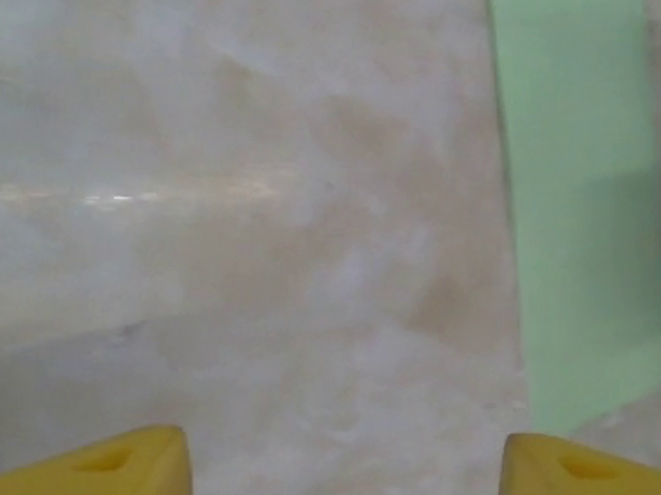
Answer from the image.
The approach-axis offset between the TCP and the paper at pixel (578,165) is nineteen centimetres.
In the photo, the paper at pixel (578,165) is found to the right of the gripper.
